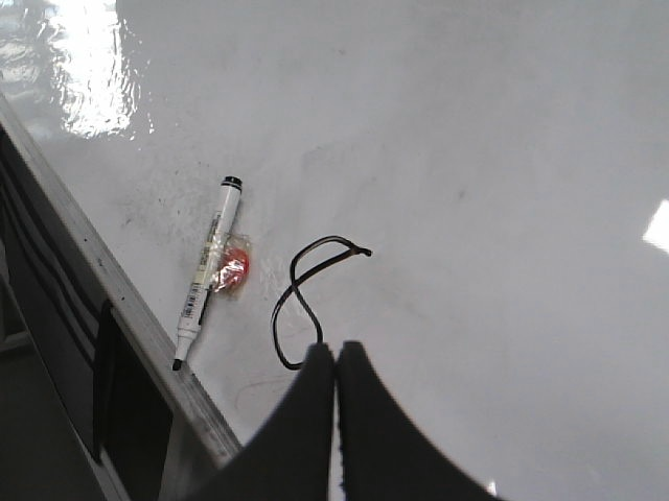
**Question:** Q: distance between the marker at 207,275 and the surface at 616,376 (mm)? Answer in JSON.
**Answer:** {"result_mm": 259}

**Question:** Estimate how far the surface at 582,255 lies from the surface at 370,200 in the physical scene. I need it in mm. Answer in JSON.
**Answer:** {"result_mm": 134}

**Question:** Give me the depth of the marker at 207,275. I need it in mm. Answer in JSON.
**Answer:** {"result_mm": 365}

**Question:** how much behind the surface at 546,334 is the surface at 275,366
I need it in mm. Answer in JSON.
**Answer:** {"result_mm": 52}

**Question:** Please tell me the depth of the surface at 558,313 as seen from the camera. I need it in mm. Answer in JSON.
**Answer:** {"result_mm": 276}

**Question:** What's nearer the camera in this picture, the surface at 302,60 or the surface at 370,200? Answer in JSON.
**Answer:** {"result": "surface at 370,200"}

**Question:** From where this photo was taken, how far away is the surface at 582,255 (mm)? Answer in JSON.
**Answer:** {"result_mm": 284}

